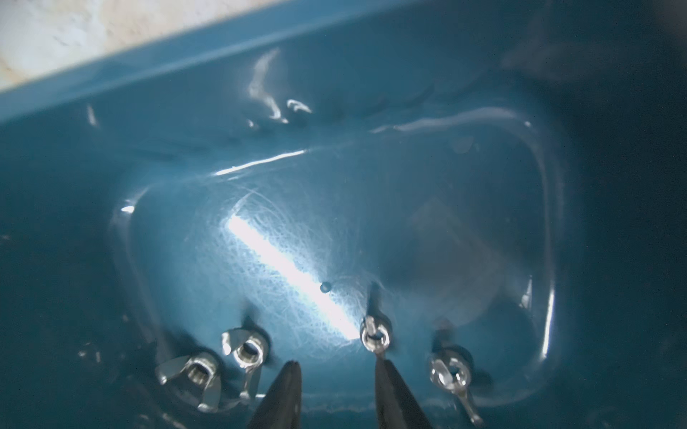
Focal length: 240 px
the glossy storage box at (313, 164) above/below tool axis (wrist cam) = Up: 6.0 cm
fingertip approach offset of the glossy storage box = 5.1 cm
side offset from the fingertips to the glossy storage box = Left: 1.8 cm
